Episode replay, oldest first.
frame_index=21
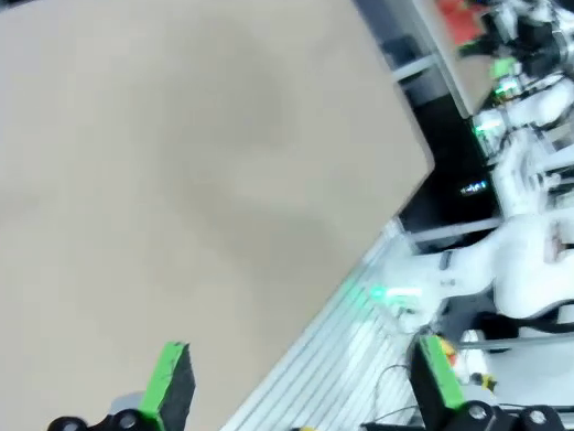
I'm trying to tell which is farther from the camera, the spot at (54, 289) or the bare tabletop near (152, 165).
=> bare tabletop near (152, 165)
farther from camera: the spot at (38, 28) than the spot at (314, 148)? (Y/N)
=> N
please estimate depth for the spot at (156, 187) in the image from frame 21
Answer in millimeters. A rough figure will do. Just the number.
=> 473
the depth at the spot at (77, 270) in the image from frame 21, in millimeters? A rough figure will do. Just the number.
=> 387
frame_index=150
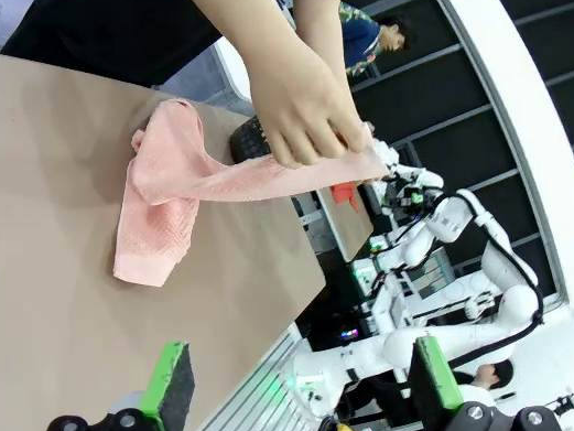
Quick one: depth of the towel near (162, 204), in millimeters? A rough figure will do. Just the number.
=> 638
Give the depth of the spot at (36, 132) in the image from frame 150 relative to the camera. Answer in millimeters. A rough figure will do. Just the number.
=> 463
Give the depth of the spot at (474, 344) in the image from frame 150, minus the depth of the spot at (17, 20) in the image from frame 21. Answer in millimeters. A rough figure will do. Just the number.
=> 545
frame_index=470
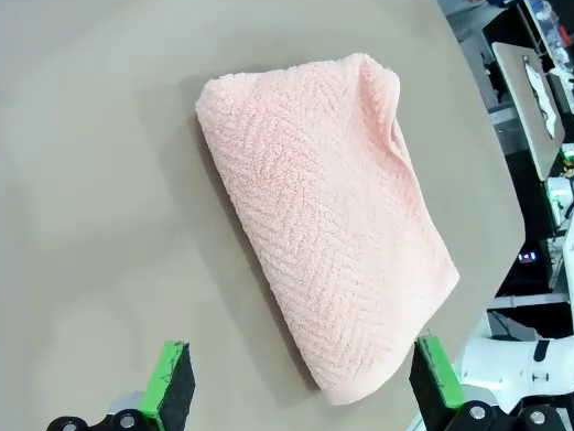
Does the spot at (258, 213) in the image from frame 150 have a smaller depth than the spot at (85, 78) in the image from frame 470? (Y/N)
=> N
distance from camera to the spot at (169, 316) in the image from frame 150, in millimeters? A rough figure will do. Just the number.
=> 578
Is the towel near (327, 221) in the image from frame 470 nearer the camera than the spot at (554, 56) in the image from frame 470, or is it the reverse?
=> towel near (327, 221) in the image from frame 470
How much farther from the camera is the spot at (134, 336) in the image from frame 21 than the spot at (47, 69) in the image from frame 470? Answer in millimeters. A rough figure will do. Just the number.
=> 185
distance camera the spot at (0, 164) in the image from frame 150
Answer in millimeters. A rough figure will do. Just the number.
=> 393
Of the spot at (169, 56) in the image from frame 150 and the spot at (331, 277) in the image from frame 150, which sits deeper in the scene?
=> spot at (331, 277) in the image from frame 150
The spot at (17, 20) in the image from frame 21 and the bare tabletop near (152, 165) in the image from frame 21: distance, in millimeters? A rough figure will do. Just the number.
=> 267
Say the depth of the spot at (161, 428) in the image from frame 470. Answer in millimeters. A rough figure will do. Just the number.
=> 102
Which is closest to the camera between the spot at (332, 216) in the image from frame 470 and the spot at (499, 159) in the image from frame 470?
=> spot at (332, 216) in the image from frame 470
